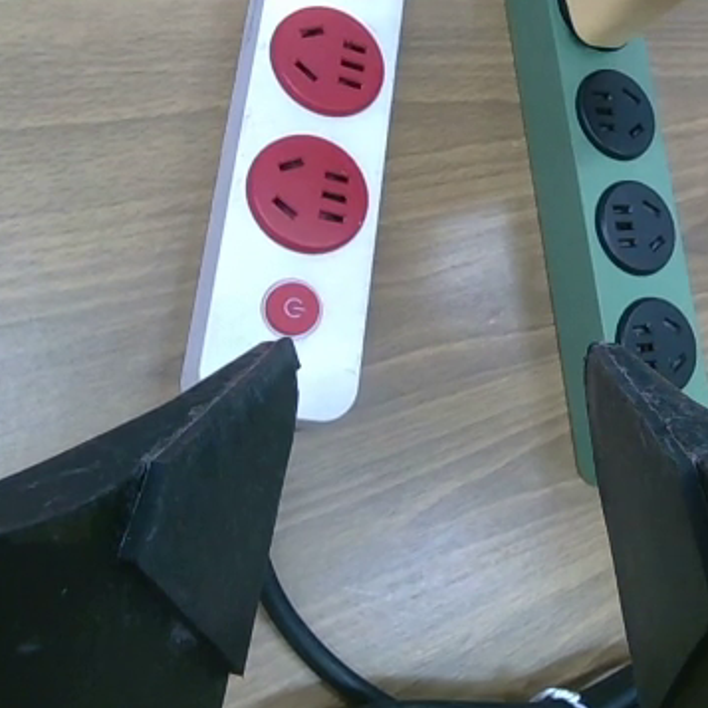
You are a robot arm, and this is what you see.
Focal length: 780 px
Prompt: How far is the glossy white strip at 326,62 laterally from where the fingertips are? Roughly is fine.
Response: 0.04 meters to the left

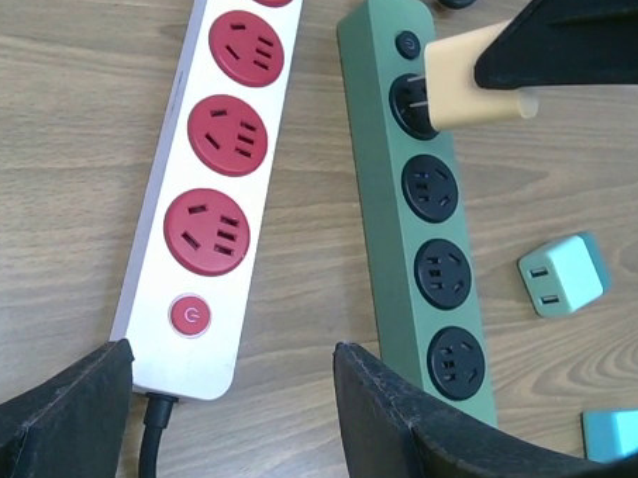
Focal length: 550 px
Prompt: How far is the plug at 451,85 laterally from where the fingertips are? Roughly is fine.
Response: 0.10 meters to the right

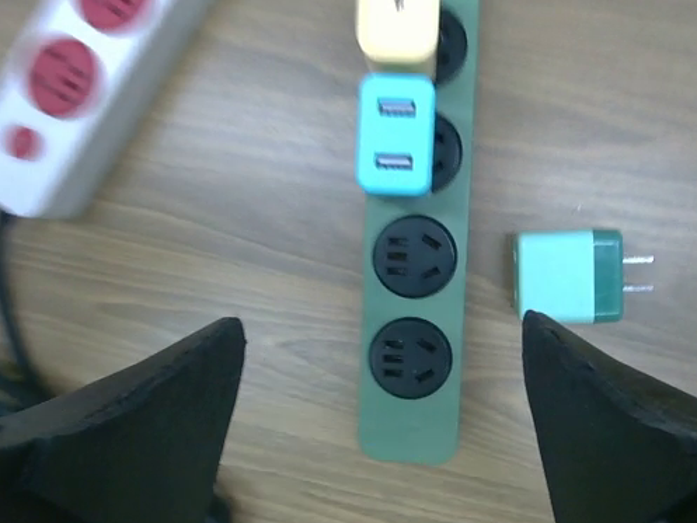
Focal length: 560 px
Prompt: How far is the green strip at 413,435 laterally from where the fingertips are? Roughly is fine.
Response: 0.01 meters to the right

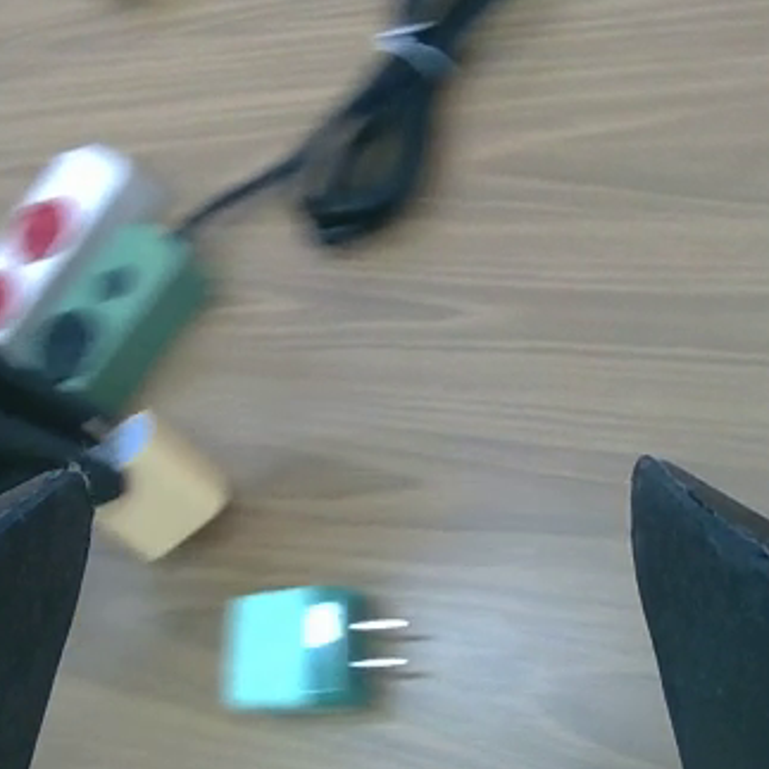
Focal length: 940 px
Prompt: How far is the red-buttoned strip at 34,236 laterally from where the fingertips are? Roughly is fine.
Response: 0.17 meters to the left

